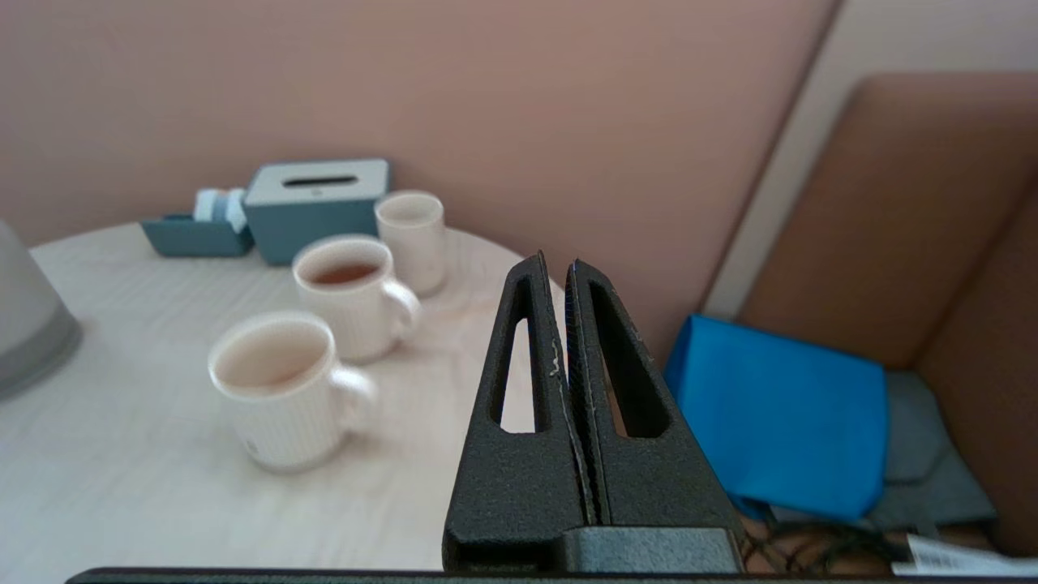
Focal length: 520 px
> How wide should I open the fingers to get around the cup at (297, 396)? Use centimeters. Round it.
10 cm wide.
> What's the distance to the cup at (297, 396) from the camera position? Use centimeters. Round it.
I'd estimate 39 cm.
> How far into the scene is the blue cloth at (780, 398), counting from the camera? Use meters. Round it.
That's 0.75 m.
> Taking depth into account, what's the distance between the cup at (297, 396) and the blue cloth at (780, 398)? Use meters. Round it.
I get 0.66 m.
